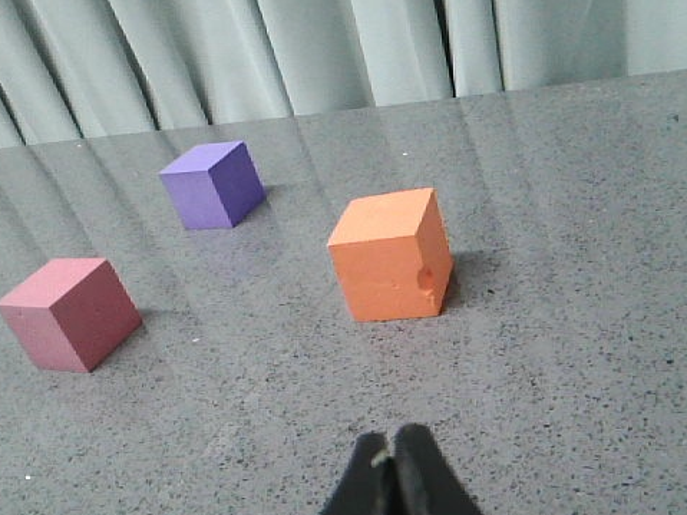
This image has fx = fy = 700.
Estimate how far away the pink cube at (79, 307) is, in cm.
48.9
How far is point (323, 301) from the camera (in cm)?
49.5
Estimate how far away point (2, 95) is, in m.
1.081
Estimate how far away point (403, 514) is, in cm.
8.7
